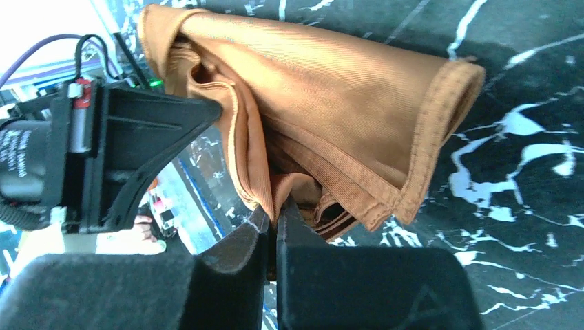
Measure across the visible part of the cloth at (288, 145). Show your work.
Physical size ~ 8.0 cm
Opposite edges: (272, 219), (316, 27)
Apparent size = sqrt((316 - 272)**2 + (219 - 27)**2) = 197 px
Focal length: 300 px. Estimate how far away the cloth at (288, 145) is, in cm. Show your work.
Depth = focal length * physical size / apparent size = 300 * 8.0 / 197 = 12.2 cm
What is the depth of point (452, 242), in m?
0.127
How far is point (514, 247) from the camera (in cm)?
10.7
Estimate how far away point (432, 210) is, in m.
0.129
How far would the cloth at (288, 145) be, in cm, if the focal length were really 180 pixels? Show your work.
Depth = focal length * physical size / apparent size = 180 * 8.0 / 197 = 7.3 cm
